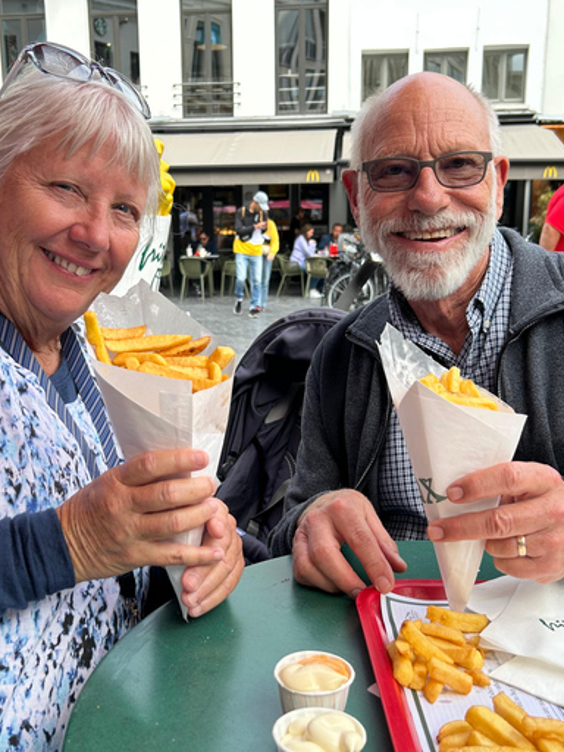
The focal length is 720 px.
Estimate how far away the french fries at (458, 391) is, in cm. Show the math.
Opposite edges: (419, 380), (497, 409)
Actual span: about 14.7 cm
Span in the image = sqrt((497 - 419)^2 + (409 - 380)^2) = 83 px
Depth = focal length * actual span / span in the image = 720 * 14.7 / 83 = 127.5 cm
